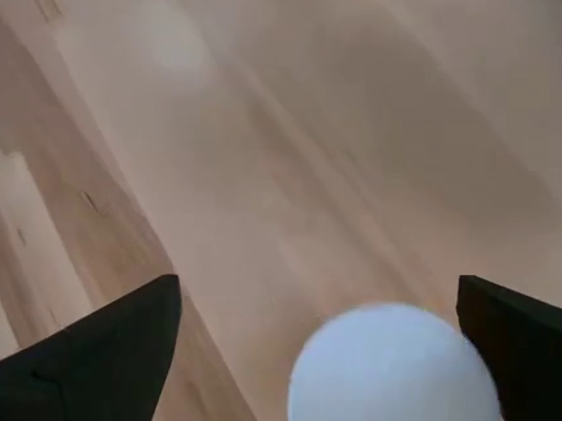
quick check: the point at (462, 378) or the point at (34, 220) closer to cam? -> the point at (462, 378)
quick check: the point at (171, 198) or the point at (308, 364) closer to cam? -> the point at (308, 364)
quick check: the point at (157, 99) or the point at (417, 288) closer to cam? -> the point at (417, 288)
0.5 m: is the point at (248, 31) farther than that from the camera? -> nope
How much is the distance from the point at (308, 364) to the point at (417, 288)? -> about 0.07 m
